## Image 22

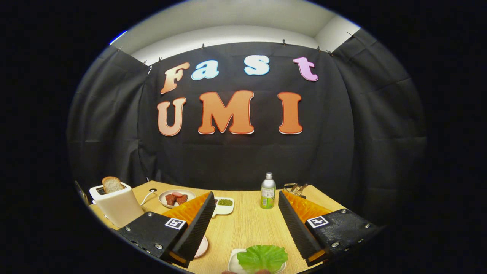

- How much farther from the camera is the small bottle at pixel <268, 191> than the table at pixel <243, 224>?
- 10 cm
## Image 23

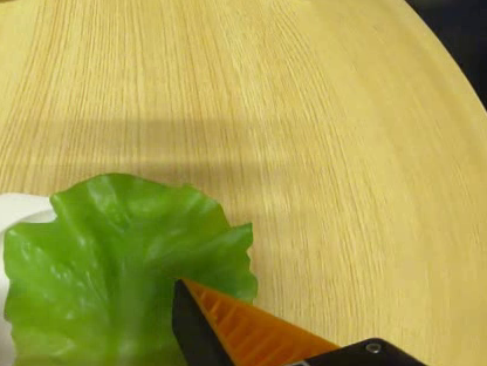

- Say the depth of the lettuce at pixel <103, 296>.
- 14 cm
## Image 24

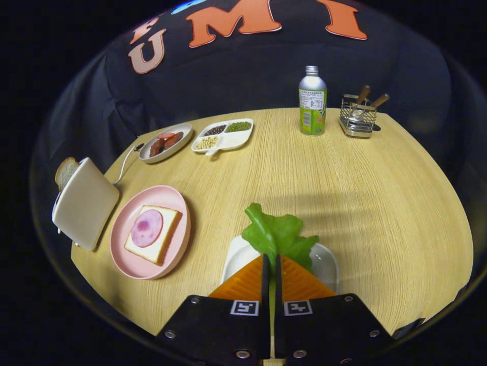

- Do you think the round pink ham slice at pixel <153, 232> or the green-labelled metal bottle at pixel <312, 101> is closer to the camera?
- the round pink ham slice
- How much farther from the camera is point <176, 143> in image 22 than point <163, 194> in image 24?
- 53 cm
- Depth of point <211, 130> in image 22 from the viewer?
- 79 cm
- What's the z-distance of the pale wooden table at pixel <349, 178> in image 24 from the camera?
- 25 cm
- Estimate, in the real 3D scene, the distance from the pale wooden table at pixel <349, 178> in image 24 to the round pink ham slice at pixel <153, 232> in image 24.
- 34 cm
